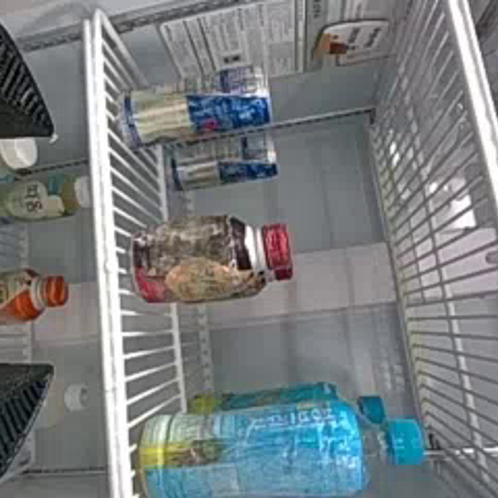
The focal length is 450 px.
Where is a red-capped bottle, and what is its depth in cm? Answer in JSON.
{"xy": [194, 258], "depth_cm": 36.0}
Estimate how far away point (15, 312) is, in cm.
54.6
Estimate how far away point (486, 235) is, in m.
0.604
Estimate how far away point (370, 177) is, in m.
0.663
